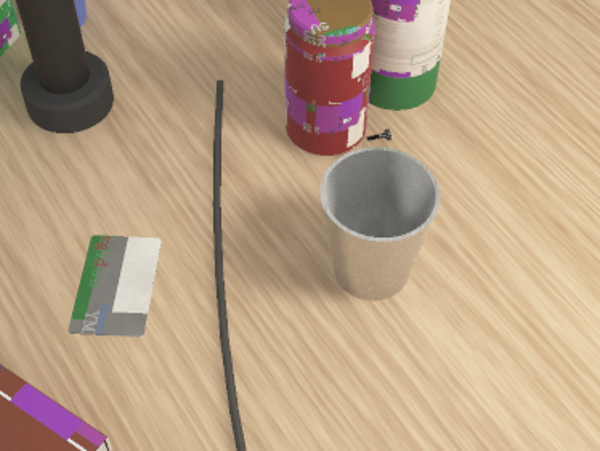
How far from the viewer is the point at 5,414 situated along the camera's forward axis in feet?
2.098

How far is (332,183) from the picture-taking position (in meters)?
0.682

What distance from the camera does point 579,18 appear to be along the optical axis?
90.6 cm

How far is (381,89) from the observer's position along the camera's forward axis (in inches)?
32.13

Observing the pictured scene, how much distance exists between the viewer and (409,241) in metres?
0.646
